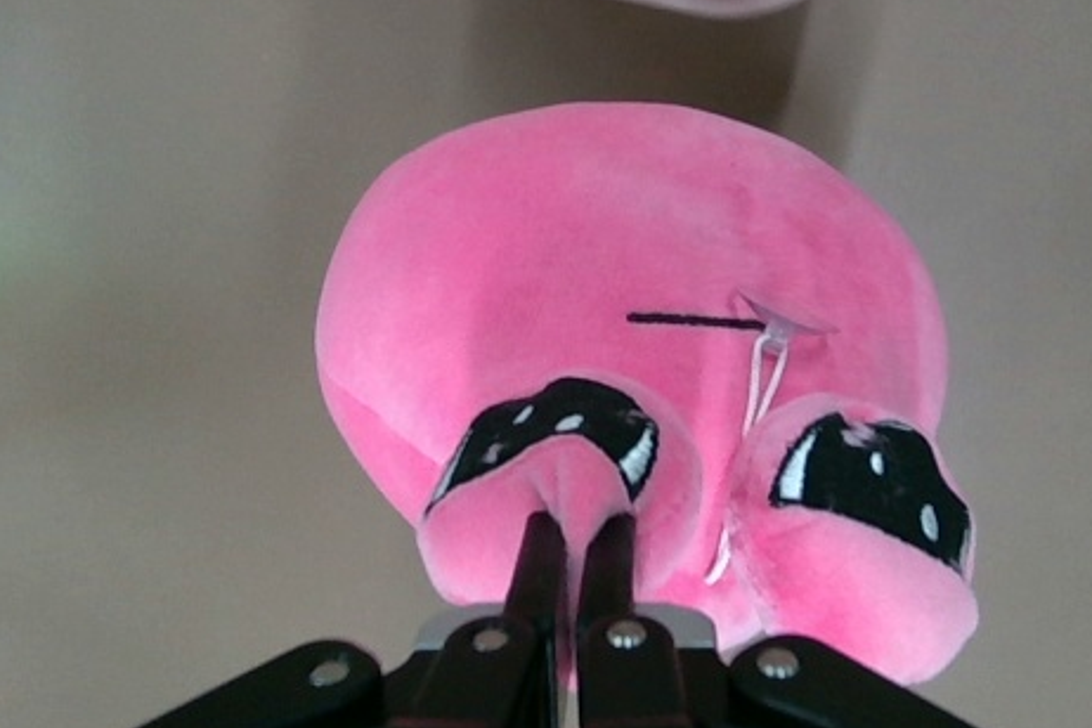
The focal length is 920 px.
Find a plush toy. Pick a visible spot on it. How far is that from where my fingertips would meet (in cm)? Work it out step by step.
Where the fingertips would meet: at (581, 563), depth ~ 16.4 cm
Plush toy: at (596, 310), depth ~ 21.5 cm
Forward = object depth - fingertip depth = 21.5 - 16.4 = 5.1 cm
Right of the fingertips ~ 0.0 cm
Down from the fingertips ~ -4.1 cm
Total distance = sqrt(forward**2 + right**2 + down**2) = sqrt(5.1**2 + 0.0**2 + (-4.1)**2) = 6.5 cm
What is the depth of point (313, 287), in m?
0.548
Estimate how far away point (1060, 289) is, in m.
0.488
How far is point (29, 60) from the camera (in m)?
0.554
